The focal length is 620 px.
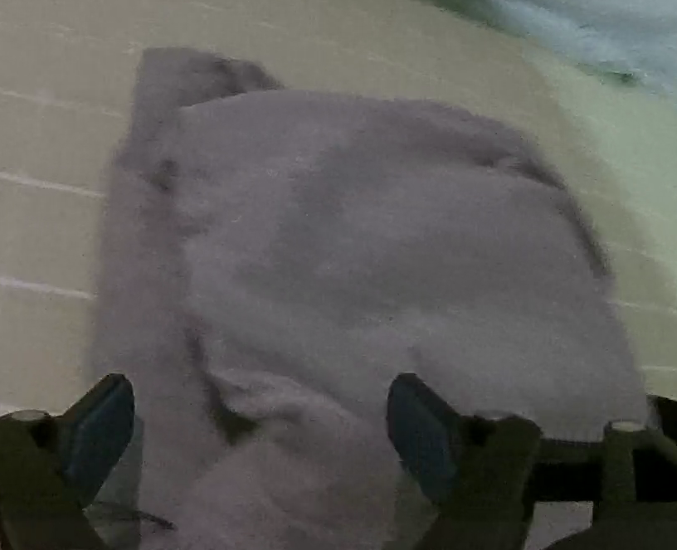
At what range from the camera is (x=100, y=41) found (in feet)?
0.81

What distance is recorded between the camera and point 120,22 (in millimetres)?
259

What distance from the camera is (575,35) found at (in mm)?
538

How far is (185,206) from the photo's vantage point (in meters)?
0.20

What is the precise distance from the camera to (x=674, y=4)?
52.8 cm

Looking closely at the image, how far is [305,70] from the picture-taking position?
0.30m

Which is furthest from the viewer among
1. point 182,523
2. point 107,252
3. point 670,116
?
point 670,116

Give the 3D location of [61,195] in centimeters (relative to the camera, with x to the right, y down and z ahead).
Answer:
(-9.8, -2.7, 20.0)

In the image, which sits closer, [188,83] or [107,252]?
[107,252]

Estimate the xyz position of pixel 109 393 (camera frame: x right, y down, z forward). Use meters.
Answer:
(-0.045, 0.024, 0.115)

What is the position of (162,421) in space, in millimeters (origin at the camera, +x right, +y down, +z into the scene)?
(-49, 43, 167)

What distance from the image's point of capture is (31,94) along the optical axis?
215 mm

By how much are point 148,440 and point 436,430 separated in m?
0.09

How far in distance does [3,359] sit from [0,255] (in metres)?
0.04

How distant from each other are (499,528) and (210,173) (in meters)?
0.17

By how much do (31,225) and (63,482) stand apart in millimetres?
141

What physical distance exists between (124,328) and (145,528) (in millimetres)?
64

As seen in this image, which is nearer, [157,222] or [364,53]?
[157,222]

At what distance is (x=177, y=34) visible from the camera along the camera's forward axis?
0.27 meters

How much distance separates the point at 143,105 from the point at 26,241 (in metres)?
0.08

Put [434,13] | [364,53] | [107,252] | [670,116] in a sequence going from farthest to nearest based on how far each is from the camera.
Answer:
[670,116] > [434,13] > [364,53] > [107,252]

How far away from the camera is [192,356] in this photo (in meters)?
0.18

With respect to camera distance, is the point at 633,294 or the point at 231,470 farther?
the point at 633,294
